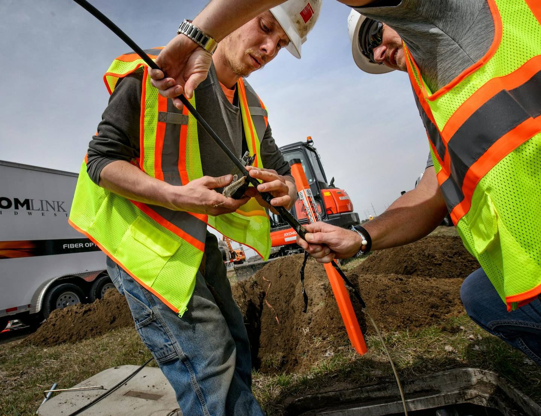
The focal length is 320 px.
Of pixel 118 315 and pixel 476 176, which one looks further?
pixel 118 315

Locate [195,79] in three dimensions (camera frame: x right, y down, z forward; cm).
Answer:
(-28, -47, 116)

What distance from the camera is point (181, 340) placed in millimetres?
1303

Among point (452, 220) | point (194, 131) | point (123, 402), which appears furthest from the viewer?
point (123, 402)

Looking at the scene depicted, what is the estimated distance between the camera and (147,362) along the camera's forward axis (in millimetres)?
2229

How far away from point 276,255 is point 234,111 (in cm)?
795

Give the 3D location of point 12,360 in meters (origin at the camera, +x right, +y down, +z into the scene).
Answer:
(-3.97, 2.36, 4.89)

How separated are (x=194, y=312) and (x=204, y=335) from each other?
0.34 ft

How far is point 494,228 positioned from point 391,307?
2.41 metres

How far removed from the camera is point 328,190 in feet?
27.3

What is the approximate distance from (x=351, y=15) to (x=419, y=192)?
1617 mm

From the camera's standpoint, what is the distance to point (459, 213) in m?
1.16

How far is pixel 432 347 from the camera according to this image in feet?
8.43

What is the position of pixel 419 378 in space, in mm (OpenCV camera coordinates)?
(1040, 1191, 2207)

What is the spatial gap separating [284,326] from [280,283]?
0.99 m

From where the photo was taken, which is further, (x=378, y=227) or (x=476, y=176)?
(x=378, y=227)

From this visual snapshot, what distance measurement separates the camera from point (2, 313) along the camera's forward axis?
6.55 m

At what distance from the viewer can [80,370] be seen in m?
3.97

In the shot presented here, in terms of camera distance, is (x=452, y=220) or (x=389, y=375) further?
(x=389, y=375)

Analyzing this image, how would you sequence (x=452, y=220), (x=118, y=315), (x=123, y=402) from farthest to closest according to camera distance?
(x=118, y=315), (x=123, y=402), (x=452, y=220)

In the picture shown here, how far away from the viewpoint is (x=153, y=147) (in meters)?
1.41

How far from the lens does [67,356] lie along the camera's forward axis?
4.69 metres

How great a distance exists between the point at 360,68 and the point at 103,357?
15.5ft
